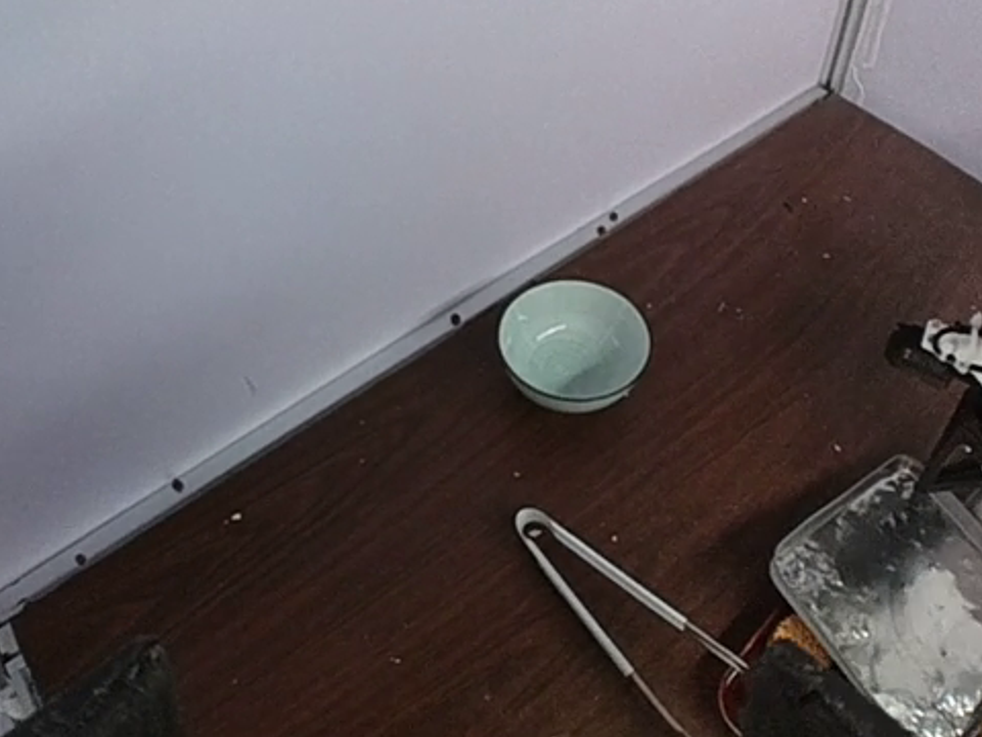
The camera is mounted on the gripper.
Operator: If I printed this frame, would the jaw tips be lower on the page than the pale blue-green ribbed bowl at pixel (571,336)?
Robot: yes
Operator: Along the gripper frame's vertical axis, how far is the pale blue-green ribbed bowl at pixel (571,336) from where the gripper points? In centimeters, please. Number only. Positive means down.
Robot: 13.5
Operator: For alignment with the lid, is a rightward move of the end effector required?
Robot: yes
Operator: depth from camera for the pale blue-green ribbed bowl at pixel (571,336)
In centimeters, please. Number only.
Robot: 52.9
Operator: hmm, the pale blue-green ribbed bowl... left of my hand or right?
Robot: right
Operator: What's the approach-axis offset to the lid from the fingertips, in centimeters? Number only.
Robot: 19.7
